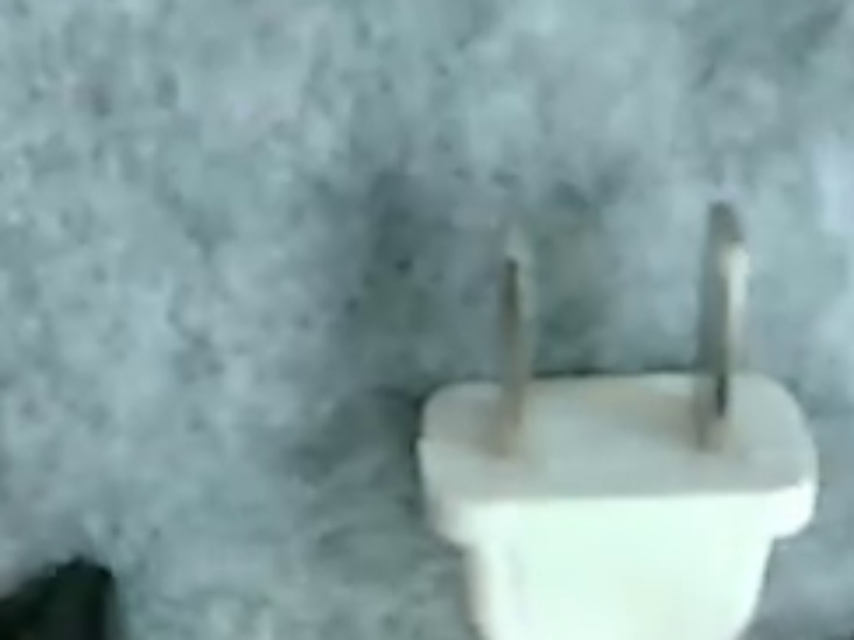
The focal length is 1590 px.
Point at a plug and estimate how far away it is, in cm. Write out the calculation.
Pixel: (617, 508)
Edge pixels: (469, 600), (814, 483)
Size in pixels = √((814 − 469)² + (600 − 483)²) = 364 px
Actual size ≈ 2.4 cm
Depth = focal length × actual size ÷ size in pixels = 1590 × 2.4 ÷ 364 = 10.5 cm
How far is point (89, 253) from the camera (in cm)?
11.1
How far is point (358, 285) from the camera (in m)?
0.114
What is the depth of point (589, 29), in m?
0.108
